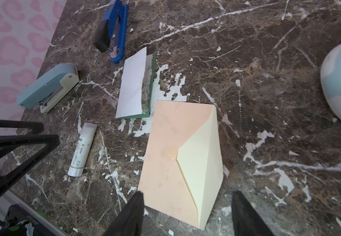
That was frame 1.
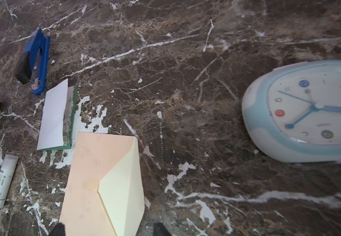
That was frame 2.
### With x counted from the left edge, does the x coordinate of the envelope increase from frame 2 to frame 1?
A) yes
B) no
A) yes

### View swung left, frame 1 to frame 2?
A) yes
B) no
B) no

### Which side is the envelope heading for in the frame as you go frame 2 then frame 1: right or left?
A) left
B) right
B) right

